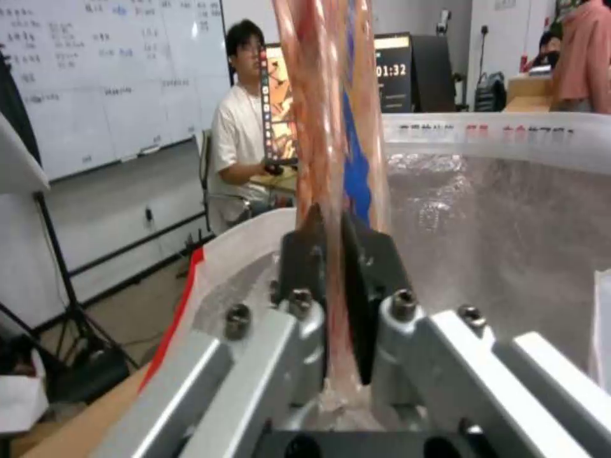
Q: Which is further into the scene, pixel (83, 107) or pixel (182, 27)?
1. pixel (182, 27)
2. pixel (83, 107)
A: 1
Q: Please tell me the depth of pixel (507, 54) as seen from the camera.
1. 2.12 metres
2. 4.57 metres
A: 2
Q: Could you estimate how far pixel (590, 228) is from the camera?
1. 0.21 metres
2. 0.44 metres
A: 1
Q: Estimate the distance from the camera to pixel (79, 260).
1. 0.68 metres
2. 2.35 metres
3. 4.36 metres
4. 1.27 metres
A: 2
Q: Between pixel (568, 214) and pixel (102, 368), which is further from where the shot was taken?
1. pixel (102, 368)
2. pixel (568, 214)
A: 1
